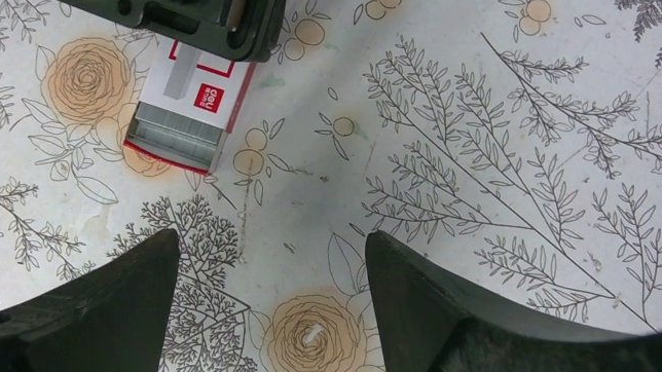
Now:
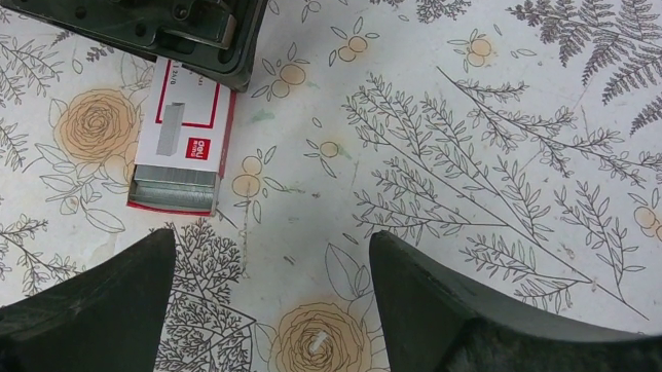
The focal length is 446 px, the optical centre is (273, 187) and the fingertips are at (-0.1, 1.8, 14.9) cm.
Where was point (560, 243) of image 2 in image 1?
[588, 252]
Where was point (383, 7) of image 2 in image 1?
out of view
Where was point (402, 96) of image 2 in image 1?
[435, 67]
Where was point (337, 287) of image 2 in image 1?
[338, 280]
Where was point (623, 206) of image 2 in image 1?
out of view
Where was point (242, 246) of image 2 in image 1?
[240, 228]
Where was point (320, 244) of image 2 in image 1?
[323, 233]
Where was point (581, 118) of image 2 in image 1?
[643, 109]
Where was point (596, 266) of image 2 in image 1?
[623, 281]
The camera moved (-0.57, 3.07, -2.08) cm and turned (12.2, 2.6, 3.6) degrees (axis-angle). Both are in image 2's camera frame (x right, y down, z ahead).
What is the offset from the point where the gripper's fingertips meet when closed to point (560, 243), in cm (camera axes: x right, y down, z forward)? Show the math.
In image 1: (588, 252)
Lens distortion: small
With the camera's turn undone = (588, 252) rotated by (-12.2, -2.6, -3.6) degrees = (580, 330)
Shift in y = 330 - 243 = 87 px
Pixels from centre = 330 - 187 = 143 px
Depth = (focal length * move down - pixels from centre * move ahead) / shift = (446 * 3.07 - 143 * (-2.08)) / 87 = (1369.22 - (-297.44)) / 87 = 1666.66 / 87 = 19.2 cm
Right of the camera = (x - centre x) * depth / focal length = (560 - 273) * 19.2 / 446 = 12.4 cm
Down from the camera = (y - centre y) * depth / focal length = (243 - 187) * 19.2 / 446 = 2.4 cm
Offset = (right, down, depth) - fingertips = (12.4, 2.4, 19.2) - (-0.1, 1.8, 14.9) = (12.5, 0.6, 4.3) cm
Between the fingers? no
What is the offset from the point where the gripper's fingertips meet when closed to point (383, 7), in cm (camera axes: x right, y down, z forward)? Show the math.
In image 1: out of view, so can't triangulate
Depth: about 22.8 cm
Right of the camera = (x - centre x) * depth / focal length = (383 - 273) * 22.8 / 446 = 5.6 cm
Down from the camera = (y - centre y) * depth / focal length = (7 - 187) * 22.8 / 446 = -9.2 cm
Offset = (right, down, depth) - fingertips = (5.6, -9.2, 22.8) - (-0.1, 1.8, 14.9) = (5.7, -11.0, 7.9) cm
Between the fingers? no
